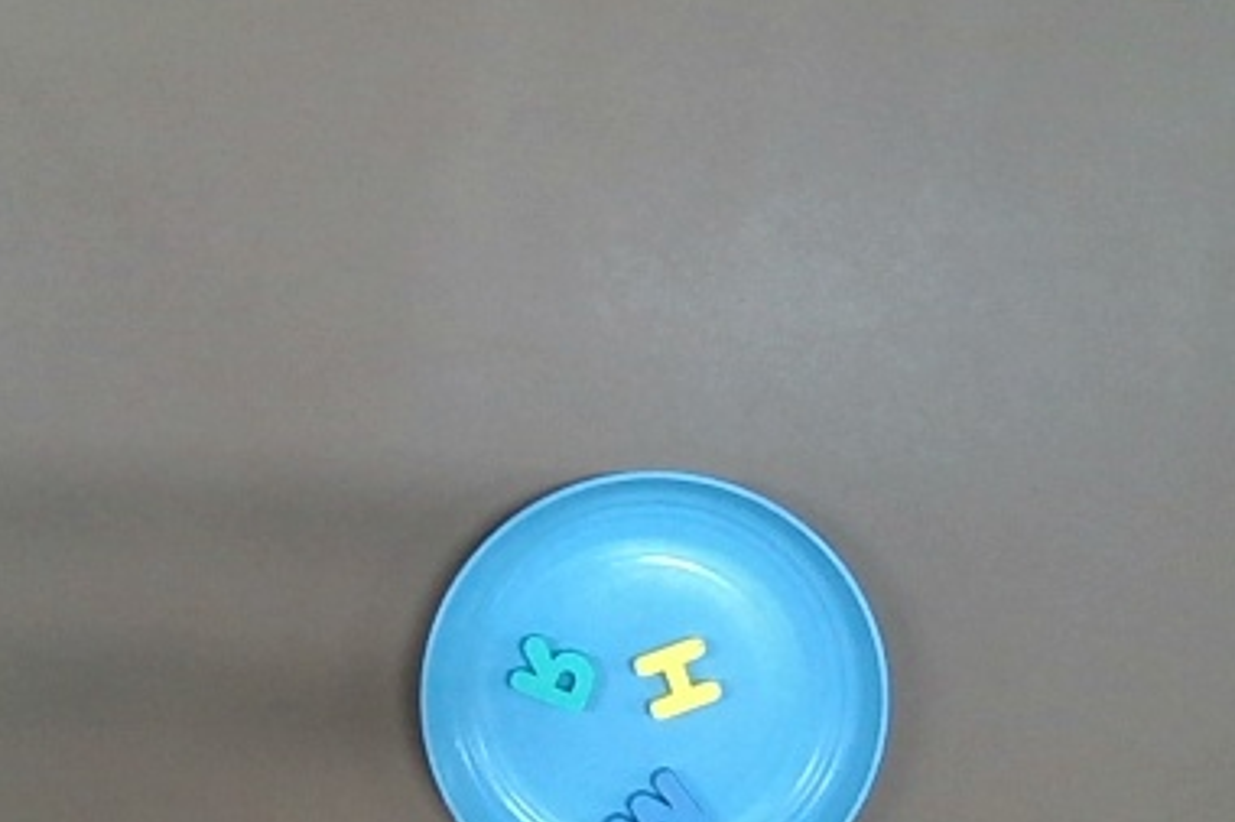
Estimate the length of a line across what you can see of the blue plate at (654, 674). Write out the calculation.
Real span ≈ 19.7 cm
Edge pixels: (420, 698), (885, 698)
Apparent span = 885 - 420 = 465 px
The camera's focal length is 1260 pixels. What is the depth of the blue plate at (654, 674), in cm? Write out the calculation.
Distance = focal length · real span / apparent span = 1260 · 19.7 / 465 = 53.4 cm
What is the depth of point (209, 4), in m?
0.536
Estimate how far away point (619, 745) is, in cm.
55.2
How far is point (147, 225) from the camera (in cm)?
54.7
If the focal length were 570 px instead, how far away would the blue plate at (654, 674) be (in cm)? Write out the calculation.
Distance = focal length · real span / apparent span = 570 · 19.7 / 465 = 24.1 cm
